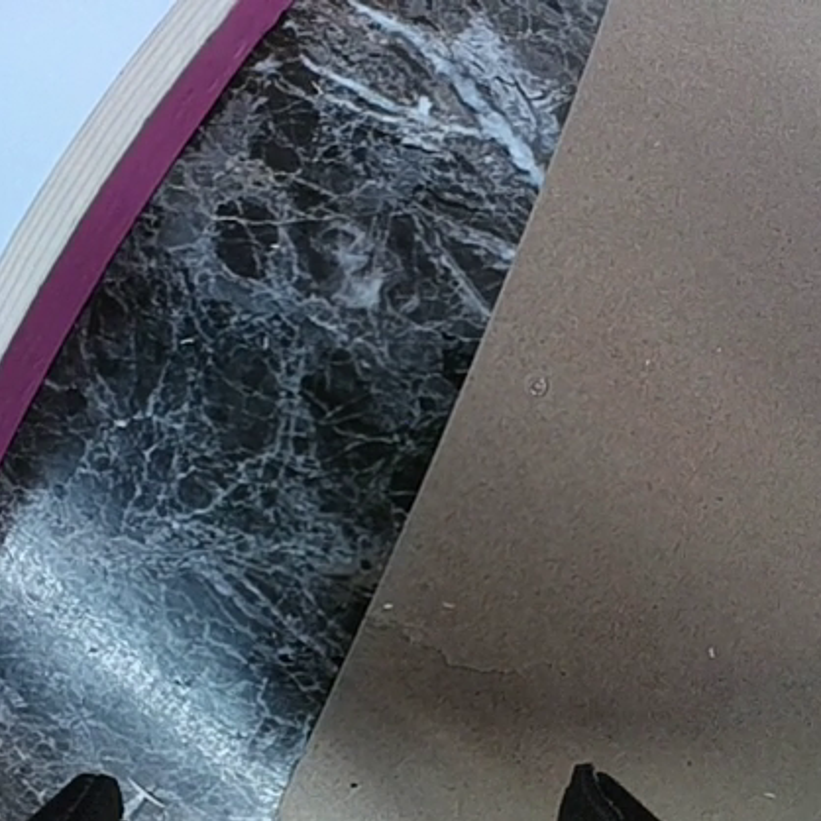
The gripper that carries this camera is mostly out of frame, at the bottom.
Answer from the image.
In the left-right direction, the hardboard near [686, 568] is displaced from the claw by 2.8 inches right.
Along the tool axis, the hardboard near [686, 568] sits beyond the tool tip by 1.7 inches.
